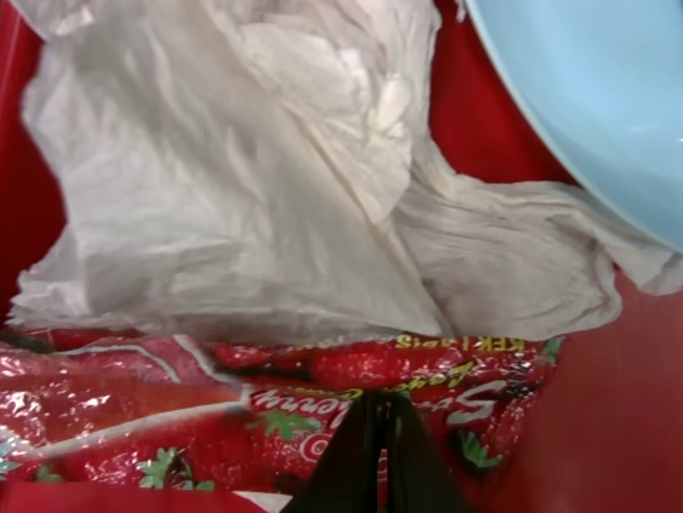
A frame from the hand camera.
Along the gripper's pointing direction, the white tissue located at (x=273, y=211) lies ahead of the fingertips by 1.8 cm.
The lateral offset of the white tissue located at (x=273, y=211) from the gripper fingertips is 2.2 cm left.
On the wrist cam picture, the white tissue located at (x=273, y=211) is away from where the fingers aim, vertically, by 3.9 cm up.
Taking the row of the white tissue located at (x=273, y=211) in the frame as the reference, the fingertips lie below it.
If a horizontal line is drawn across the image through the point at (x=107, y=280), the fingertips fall below it.
